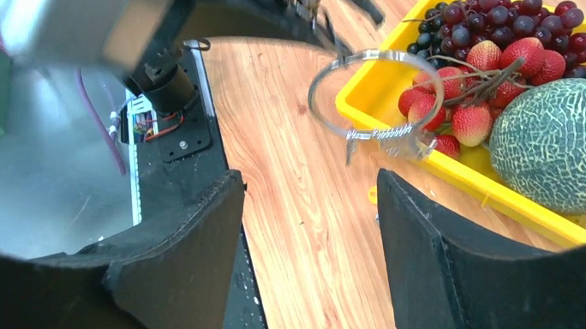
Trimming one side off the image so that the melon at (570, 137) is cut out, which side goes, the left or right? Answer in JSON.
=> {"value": "right"}
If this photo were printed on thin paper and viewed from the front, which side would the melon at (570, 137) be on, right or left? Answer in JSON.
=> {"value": "right"}
